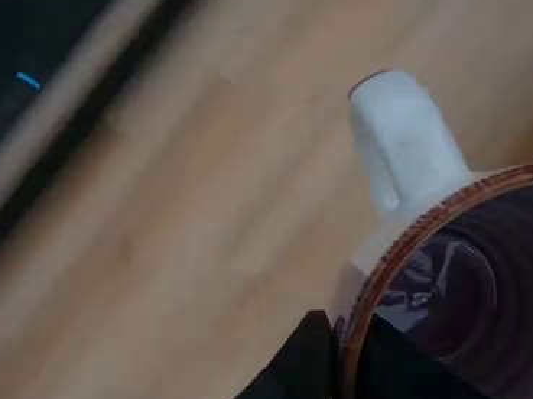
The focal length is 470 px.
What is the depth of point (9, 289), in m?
0.331
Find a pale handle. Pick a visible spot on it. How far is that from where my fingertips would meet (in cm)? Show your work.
Where the fingertips would meet: at (346, 337), depth ≈ 11.0 cm
Pale handle: at (408, 149), depth ≈ 9.8 cm
Forward = object depth - fingertip depth = 9.8 - 11.0 = -1.2 cm
Right of the fingertips ≈ 1.2 cm
Down from the fingertips ≈ -4.1 cm
Distance = √(forward² + right² + down²) = √((-1.2)² + 1.2² + (-4.1)²) = 4.4 cm
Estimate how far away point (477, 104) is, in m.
0.351
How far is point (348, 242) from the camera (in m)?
0.349
